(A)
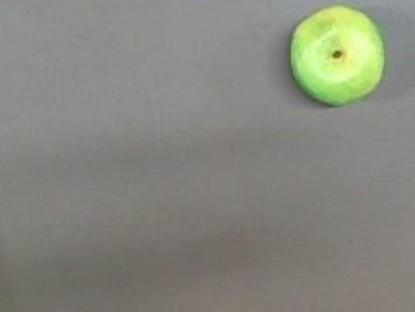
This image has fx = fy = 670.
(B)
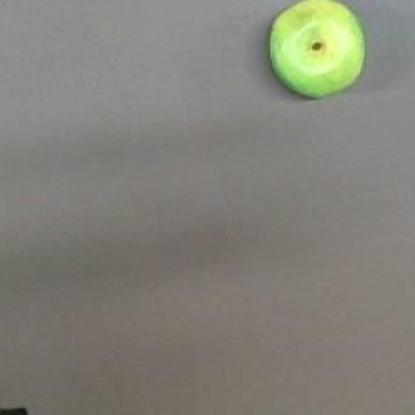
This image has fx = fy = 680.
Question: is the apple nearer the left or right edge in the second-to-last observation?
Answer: right

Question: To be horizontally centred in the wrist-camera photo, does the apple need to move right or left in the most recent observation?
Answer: left

